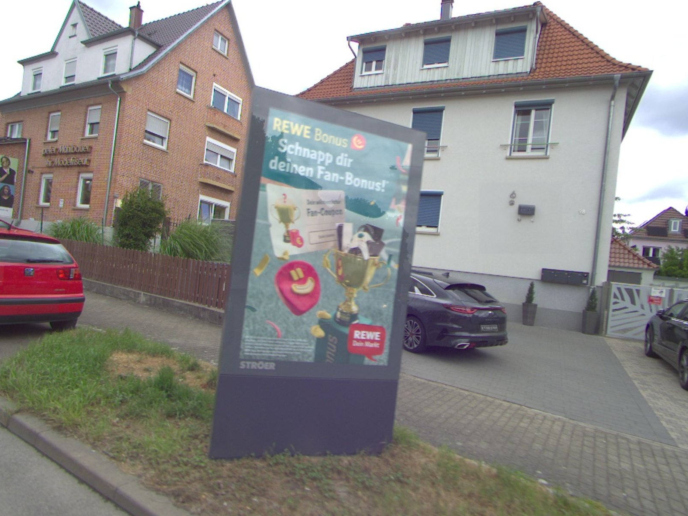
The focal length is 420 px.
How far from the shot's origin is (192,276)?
868cm

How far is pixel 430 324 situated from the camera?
23.8ft

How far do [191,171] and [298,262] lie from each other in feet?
69.3

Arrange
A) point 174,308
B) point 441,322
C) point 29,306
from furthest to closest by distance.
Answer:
point 174,308
point 441,322
point 29,306

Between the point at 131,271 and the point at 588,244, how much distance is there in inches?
489

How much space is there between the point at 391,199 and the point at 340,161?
19.4 inches

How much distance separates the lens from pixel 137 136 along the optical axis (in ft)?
64.4

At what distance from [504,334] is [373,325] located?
16.1 feet

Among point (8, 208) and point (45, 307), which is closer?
point (45, 307)

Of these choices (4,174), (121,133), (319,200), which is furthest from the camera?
(4,174)

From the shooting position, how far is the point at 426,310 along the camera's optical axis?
7.37 metres

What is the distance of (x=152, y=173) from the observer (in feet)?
67.0

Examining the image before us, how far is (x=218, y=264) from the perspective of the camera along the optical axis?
31.2ft

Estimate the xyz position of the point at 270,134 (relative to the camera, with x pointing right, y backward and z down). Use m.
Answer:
(-0.51, -2.97, -0.83)

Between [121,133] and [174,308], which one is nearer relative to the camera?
[174,308]

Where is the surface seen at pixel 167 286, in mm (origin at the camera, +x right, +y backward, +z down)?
(-3824, -9215, 594)

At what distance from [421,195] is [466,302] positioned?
13.7 ft

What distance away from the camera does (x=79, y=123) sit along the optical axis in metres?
20.7

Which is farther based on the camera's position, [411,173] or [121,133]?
[121,133]

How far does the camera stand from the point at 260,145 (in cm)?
292

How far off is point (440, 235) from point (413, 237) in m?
11.4

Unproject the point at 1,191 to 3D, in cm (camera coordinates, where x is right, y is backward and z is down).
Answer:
(-1783, -2225, -333)

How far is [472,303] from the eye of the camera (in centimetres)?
713
